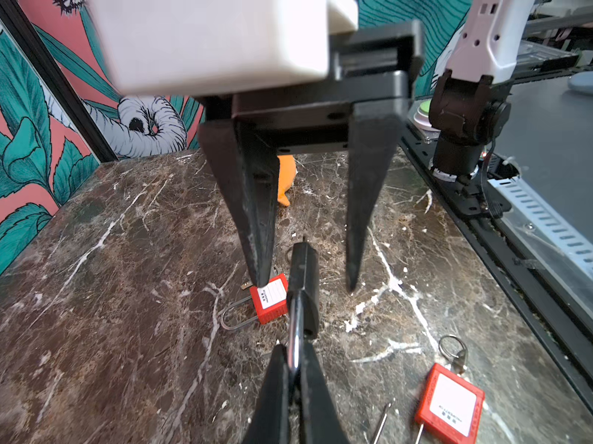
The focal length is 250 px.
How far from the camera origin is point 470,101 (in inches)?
12.51

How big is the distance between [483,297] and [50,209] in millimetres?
785

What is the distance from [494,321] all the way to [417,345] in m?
0.086

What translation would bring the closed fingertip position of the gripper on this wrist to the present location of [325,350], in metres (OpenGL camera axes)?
(0.032, -0.077, -0.168)

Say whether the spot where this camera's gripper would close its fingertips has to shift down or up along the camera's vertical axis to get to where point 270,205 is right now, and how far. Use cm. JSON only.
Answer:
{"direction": "up", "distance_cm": 5.7}

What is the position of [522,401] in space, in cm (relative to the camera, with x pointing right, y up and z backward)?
(19.2, -14.2, -21.9)

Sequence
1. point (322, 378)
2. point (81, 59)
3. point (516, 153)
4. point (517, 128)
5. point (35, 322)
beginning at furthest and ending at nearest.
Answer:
point (81, 59) → point (517, 128) → point (516, 153) → point (35, 322) → point (322, 378)

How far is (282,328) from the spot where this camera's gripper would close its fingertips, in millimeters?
201

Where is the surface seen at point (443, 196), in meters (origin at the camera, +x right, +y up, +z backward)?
(0.230, 0.038, -0.395)

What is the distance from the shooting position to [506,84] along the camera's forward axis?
30.9cm

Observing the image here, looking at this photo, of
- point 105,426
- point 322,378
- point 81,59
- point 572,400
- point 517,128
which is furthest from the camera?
point 81,59

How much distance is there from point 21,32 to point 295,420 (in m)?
0.800

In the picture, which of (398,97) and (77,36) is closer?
(398,97)

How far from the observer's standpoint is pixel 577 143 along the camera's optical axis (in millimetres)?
436

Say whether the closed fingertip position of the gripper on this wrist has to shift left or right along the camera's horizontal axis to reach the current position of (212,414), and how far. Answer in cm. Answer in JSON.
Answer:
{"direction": "left", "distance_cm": 7.7}

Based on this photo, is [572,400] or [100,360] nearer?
[572,400]

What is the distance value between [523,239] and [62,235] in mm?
724

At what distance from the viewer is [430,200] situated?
394 mm

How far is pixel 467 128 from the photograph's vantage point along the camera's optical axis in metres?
0.334

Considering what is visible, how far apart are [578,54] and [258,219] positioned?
41.07 inches

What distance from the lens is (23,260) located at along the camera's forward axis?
0.413 meters

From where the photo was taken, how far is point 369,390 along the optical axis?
0.237m

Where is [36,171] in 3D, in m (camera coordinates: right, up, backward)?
(-0.541, 0.098, -0.508)

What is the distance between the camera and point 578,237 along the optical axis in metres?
0.314

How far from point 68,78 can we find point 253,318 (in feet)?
2.263

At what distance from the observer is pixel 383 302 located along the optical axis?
11.49 inches

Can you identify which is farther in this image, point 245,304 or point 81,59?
point 81,59
